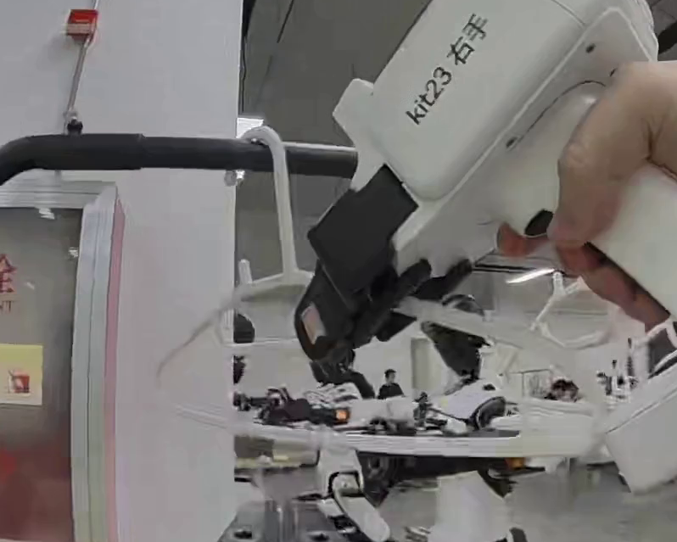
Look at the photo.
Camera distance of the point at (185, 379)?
The camera's distance to the point at (185, 379) comes out to 112.6 cm.
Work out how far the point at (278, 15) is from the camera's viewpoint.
Along the camera's viewing axis, the point at (278, 15) is 388.7 cm out.
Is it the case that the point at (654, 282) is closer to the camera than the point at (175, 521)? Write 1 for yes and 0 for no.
1
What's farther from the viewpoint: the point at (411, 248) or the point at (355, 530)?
In this photo, of the point at (411, 248) and the point at (355, 530), the more distant one is the point at (355, 530).
